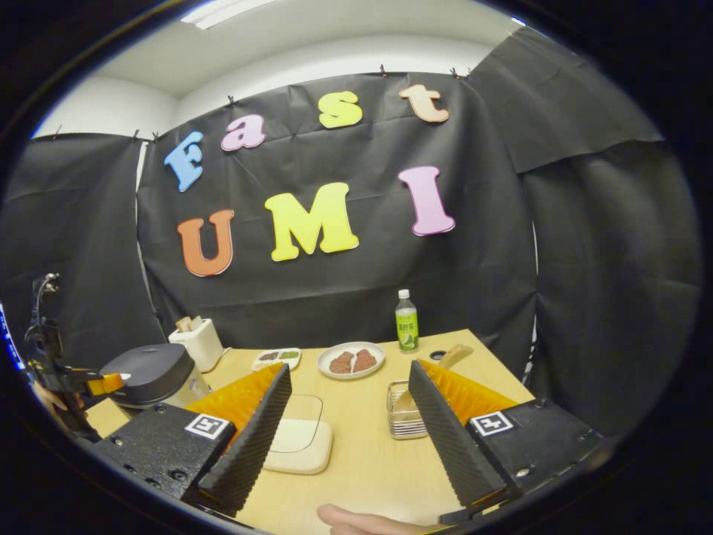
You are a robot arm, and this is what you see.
**Question:** At what distance from the camera does the rice box seen at (300, 444) appear? Use centimetres. A rough figure will do. Digits only.
**Answer:** 30

**Question:** At what distance from the camera does the holder seen at (404, 416) appear? Use centimetres. A rough figure will do. Digits only.
**Answer:** 30

**Question:** At what distance from the camera does pixel (272, 172) appear? Use centimetres. A rough figure will do. Digits only.
**Answer:** 94

**Question:** At what distance from the camera does pixel (327, 299) appear? Use centimetres. A rough figure will do. Digits only.
**Answer:** 96

**Question:** At what distance from the camera does pixel (471, 192) appear? Use centimetres. A rough figure will do. Digits only.
**Answer:** 85

**Question:** At what distance from the camera does pixel (497, 403) appear? Use centimetres. A rough figure will do. Digits only.
**Answer:** 8

**Question:** How distant is the rice box seen at (300, 444) from pixel (497, 403)? Use centimetres. A rough figure will do. Digits only.
**Answer:** 39

**Question:** Between pixel (287, 197) and pixel (275, 360), what's closest to the camera?
**Answer:** pixel (275, 360)

